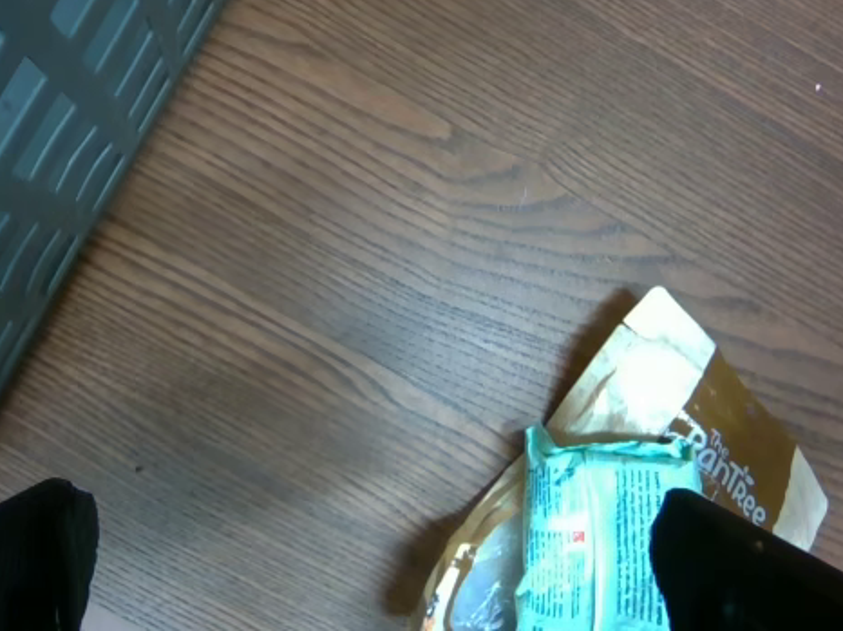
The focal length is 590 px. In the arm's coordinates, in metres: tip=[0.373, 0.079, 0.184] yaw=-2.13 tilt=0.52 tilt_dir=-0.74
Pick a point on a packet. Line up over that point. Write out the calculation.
Packet: pixel (659, 389)
Going straight down, the gripper lands at: (326, 396)
Error right in the image ≈ 0.149 m
Error up in the image ≈ 0.007 m
Image right, in the arm's axes = (cos(yaw), sin(yaw)) = (cos(-2.13), sin(-2.13)) = (-0.531, -0.848)
Image up, in the arm's axes = (-sin(yaw), cos(yaw)) = (0.848, -0.531)
Move = error right * image right + error up * image up = 0.149 * (-0.531, -0.848) + 0.007 * (0.848, -0.531) = (-0.073, -0.130) m
New position = tip + move = (0.373, 0.079) + (-0.073, -0.130) = (0.300, -0.051) m
Length of the move = sqrt((-0.073)^2 + (-0.130)^2) = 0.149 m
Lined up before moving (within 0.02 m)? 0.149 >= 0.02, so no
